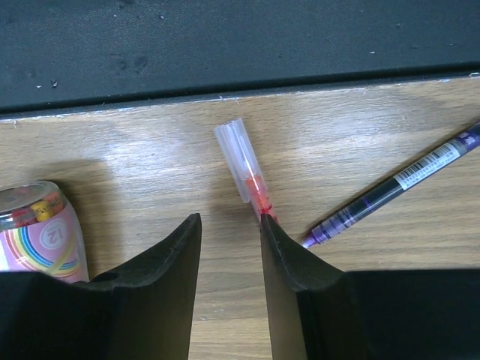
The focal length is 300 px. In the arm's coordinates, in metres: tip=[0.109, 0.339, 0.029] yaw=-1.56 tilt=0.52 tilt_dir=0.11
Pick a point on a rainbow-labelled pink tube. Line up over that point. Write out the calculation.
Rainbow-labelled pink tube: at (38, 225)
Where the gripper would land: (232, 206)
Offset right in the picture ≈ -0.089 m
Offset up in the picture ≈ 0.005 m (measured parallel to the ground, though from here the point appears below the landing spot)
Picture right, in the arm's axes = (cos(yaw), sin(yaw)) = (cos(-1.56), sin(-1.56)) = (0.011, -1.000)
Picture up, in the arm's axes = (-sin(yaw), cos(yaw)) = (1.000, 0.011)
Move = offset right × picture right + offset up × picture up = -0.089 × (0.011, -1.000) + 0.005 × (1.000, 0.011) = (0.004, 0.089) m
Target = tip + move = (0.109, 0.339) + (0.004, 0.089) = (0.113, 0.428) m
Length of the move = √(0.004² + 0.089²) = 0.089 m
Lined up already (within 0.02 m)? 0.089 ≥ 0.02, so no
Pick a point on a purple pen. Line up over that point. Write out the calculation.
Purple pen: at (390, 192)
Where the gripper would land: (232, 206)
Offset right in the picture ≈ 0.080 m
Offset up in the picture ≈ 0.013 m
Picture right, in the arm's axes = (cos(yaw), sin(yaw)) = (cos(-1.56), sin(-1.56)) = (0.011, -1.000)
Picture up, in the arm's axes = (-sin(yaw), cos(yaw)) = (1.000, 0.011)
Move = offset right × picture right + offset up × picture up = 0.080 × (0.011, -1.000) + 0.013 × (1.000, 0.011) = (0.014, -0.080) m
Target = tip + move = (0.109, 0.339) + (0.014, -0.080) = (0.123, 0.259) m
Length of the move = √(0.014² + (-0.080)²) = 0.081 m
Lined up already (within 0.02 m)? 0.081 ≥ 0.02, so no
